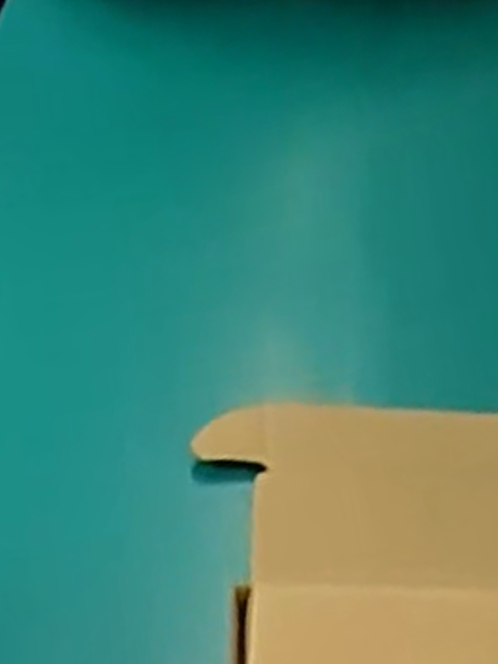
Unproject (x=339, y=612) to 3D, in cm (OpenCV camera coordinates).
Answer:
(1.6, 4.9, 22.9)

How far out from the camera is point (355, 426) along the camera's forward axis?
0.361 metres

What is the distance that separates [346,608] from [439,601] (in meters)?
0.016

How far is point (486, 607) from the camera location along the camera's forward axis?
229mm

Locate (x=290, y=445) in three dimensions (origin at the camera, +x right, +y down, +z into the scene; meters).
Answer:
(0.011, 0.031, 0.354)

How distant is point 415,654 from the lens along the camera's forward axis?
22.5 centimetres

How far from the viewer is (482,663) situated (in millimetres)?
224

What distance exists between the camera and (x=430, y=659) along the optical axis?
0.224 meters

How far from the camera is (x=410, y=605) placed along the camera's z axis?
0.752 ft

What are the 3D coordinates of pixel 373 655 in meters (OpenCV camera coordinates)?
(0.021, 0.056, 0.225)

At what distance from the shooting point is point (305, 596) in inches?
9.07

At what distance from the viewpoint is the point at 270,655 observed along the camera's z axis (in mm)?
225

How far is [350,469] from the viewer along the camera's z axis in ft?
1.170
